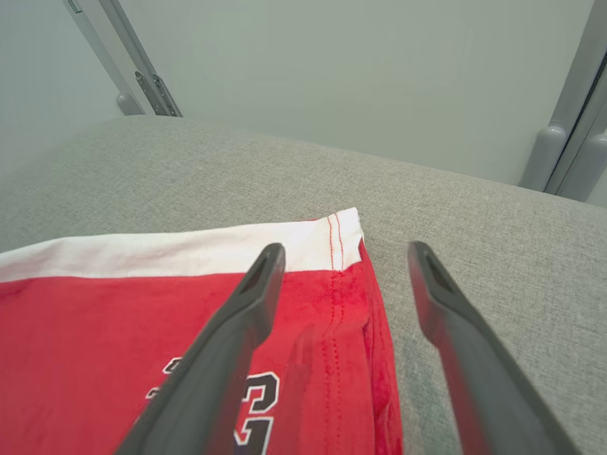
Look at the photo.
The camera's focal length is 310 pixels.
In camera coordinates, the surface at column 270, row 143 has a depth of 32.3 centimetres.
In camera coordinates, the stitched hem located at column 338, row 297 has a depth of 15.6 centimetres.
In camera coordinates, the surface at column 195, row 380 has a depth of 6.4 centimetres.
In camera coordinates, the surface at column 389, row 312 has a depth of 16.4 centimetres.
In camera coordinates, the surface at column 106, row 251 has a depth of 18.8 centimetres.
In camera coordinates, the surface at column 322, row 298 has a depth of 15.8 centimetres.
